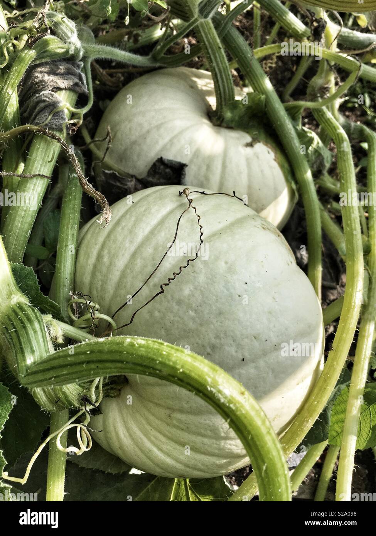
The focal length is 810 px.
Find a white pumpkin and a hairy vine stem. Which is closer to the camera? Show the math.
White pumpkin: at (200, 319), depth ≈ 76.3 cm
Hairy vine stem: at (288, 144), depth ≈ 97.3 cm
Compare the depths: 76.3 < 97.3
Closer: white pumpkin
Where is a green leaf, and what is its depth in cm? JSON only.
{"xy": [185, 490], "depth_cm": 88.9}
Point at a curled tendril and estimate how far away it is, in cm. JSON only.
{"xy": [88, 316], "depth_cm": 79.8}
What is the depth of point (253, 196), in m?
0.95
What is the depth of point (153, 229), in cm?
81.1
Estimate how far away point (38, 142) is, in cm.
84.9
